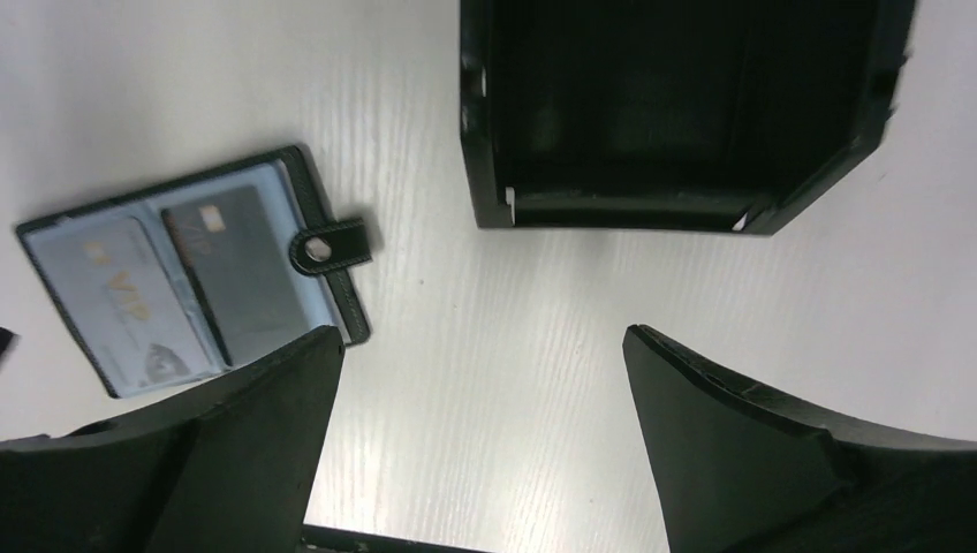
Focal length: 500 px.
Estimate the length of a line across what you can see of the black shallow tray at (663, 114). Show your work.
True size ~ 12.3 cm
Edges: (460, 116), (888, 116)
Size in the image = 888 - 460 = 428 px
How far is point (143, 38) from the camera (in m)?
0.217
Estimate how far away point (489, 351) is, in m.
0.260
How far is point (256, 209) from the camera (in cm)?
22.9
